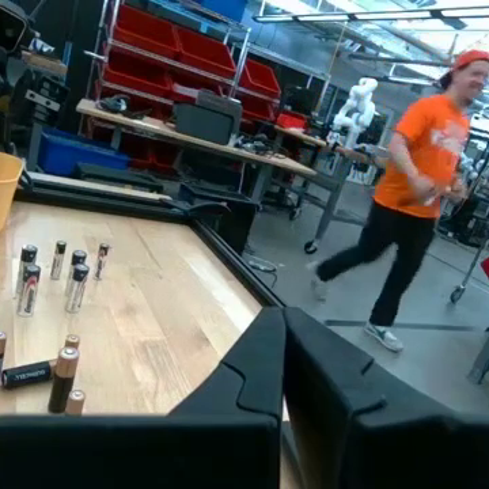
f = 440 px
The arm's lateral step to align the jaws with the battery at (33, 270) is 8 in to the left.
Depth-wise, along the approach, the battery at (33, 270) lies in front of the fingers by 10 in.
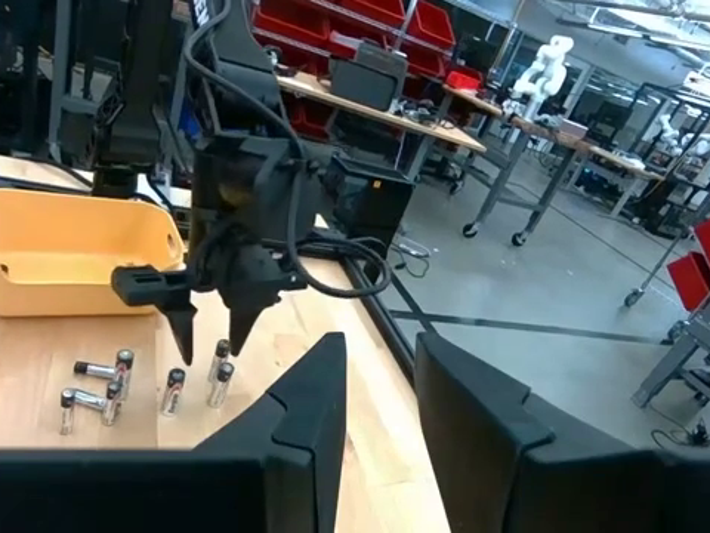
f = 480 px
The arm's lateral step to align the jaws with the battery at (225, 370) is 4 in to the left.
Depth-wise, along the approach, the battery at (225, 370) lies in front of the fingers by 11 in.
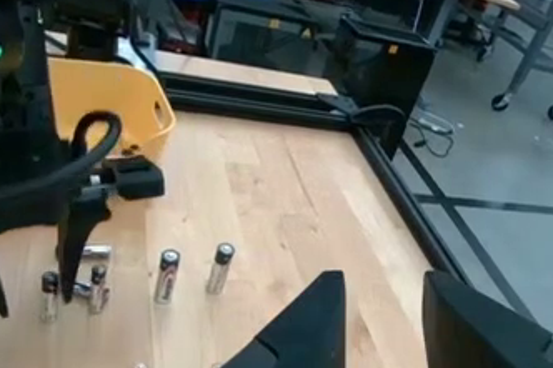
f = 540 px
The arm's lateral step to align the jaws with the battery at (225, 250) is 4 in to the left.
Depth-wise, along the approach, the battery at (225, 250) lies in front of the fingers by 12 in.
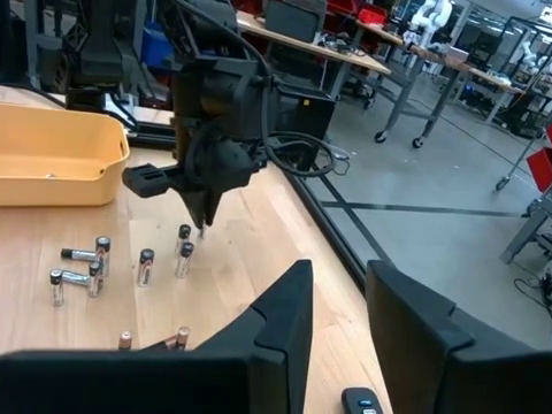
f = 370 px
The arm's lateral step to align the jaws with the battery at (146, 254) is 7 in to the left.
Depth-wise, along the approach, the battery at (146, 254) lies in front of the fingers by 10 in.
